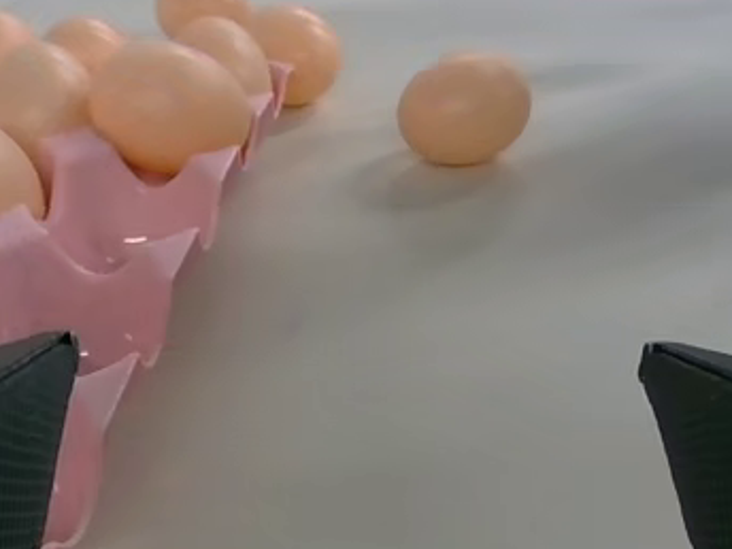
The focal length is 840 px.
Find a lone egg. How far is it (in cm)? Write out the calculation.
Pixel: (467, 111)
Edges: (396, 110), (530, 110)
Size in pixels = 530 - 396 = 134 px
Real size ≈ 4.2 cm
Distance from the camera = focal length * real size / size in pixels = 840 * 4.2 / 134 = 26.3 cm
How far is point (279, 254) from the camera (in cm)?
25.5
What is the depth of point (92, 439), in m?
0.167
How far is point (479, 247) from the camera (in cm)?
25.2
